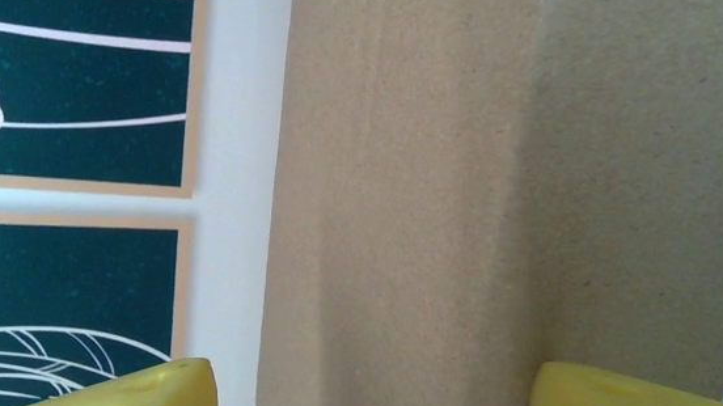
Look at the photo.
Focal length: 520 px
> How far ahead along the tool axis is the plain brown cardboard box at x=536, y=166 from the TCP in m?
0.010 m
> Relative to where the hand is now, is the plain brown cardboard box at x=536, y=166 left or right?
Right
